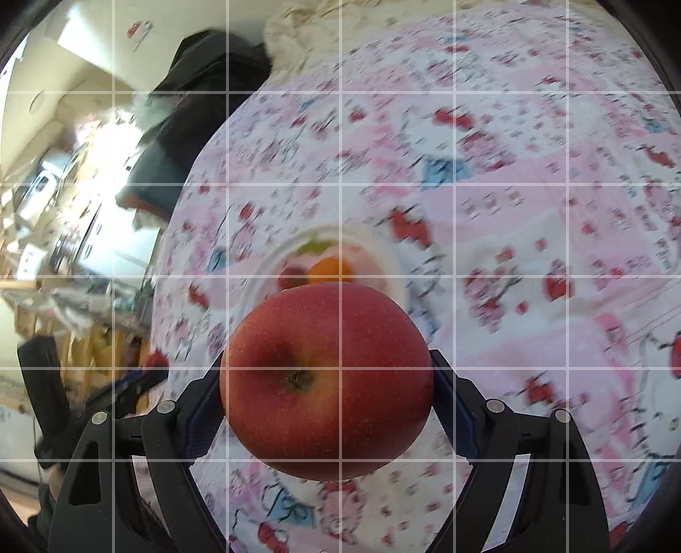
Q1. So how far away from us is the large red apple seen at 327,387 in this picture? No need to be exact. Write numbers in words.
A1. seven centimetres

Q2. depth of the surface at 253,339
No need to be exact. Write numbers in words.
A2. eight centimetres

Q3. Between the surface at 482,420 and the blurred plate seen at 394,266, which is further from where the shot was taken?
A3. the blurred plate seen at 394,266

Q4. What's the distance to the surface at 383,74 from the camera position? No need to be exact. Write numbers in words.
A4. thirty-four centimetres

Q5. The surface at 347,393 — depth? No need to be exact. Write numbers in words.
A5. seven centimetres

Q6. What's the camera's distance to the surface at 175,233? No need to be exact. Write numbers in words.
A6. forty-five centimetres

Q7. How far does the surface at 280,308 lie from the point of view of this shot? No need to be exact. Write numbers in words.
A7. nine centimetres

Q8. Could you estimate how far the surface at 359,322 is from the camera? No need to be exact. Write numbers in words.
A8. eight centimetres

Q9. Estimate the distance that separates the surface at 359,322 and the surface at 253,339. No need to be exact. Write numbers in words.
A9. three centimetres

